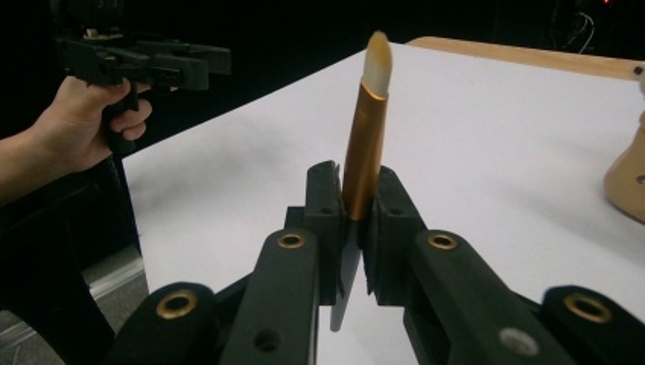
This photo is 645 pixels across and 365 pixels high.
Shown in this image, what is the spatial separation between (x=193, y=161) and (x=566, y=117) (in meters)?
0.416

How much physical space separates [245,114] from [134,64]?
0.256 meters

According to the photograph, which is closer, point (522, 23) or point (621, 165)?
point (621, 165)

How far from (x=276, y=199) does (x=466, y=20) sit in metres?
1.382

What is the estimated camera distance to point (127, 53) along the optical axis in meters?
0.252

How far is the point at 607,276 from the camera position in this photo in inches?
7.54

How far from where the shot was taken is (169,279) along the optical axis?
0.896ft

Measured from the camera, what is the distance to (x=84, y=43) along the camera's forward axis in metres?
0.250

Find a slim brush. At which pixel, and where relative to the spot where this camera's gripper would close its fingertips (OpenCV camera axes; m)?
(364,145), offset (0.002, -0.018, -0.029)

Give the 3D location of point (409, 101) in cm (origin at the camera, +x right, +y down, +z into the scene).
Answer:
(11.3, -10.4, 41.8)

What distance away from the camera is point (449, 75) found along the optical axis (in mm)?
447

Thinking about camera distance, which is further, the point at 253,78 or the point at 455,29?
the point at 455,29

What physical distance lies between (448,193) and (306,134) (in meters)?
0.197

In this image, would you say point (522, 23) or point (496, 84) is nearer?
point (496, 84)

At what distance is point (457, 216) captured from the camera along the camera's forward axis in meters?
0.253

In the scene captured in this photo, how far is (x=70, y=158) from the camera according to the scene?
30.4cm

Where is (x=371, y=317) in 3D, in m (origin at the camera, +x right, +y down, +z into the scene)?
(0.032, 0.084, 0.206)

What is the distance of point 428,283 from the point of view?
66mm
